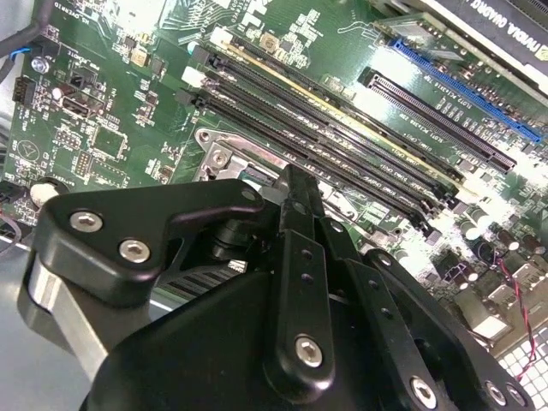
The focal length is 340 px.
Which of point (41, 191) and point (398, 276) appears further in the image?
point (41, 191)

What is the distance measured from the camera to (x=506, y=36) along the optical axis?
95 millimetres

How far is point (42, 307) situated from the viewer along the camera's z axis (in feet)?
0.24

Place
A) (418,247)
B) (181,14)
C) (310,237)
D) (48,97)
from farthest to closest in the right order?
(418,247) → (48,97) → (181,14) → (310,237)

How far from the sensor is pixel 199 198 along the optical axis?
9.7cm

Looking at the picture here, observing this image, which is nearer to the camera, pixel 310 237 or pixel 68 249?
pixel 68 249

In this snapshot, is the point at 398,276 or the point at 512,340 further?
the point at 512,340

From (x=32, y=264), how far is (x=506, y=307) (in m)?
0.24

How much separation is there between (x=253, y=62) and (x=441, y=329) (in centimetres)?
13.8

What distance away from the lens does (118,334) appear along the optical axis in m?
0.06

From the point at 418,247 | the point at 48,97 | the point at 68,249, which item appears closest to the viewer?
the point at 68,249

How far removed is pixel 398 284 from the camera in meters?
0.11

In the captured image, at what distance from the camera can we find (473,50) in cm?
9.5

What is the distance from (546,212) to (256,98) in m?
0.18

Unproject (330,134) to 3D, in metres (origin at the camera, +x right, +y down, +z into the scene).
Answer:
(0.030, -0.037, 0.180)

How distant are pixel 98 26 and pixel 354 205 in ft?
0.53

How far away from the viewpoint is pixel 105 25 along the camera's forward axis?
16.2 centimetres

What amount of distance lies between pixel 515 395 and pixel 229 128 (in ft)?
0.51

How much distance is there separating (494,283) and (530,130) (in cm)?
9.6

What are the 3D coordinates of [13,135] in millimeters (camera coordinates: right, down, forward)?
(-147, -38, 189)

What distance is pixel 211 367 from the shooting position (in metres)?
0.06

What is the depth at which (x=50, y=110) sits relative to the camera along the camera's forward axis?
0.596 feet

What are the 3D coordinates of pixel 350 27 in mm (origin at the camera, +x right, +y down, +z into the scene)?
(36, -82, 157)
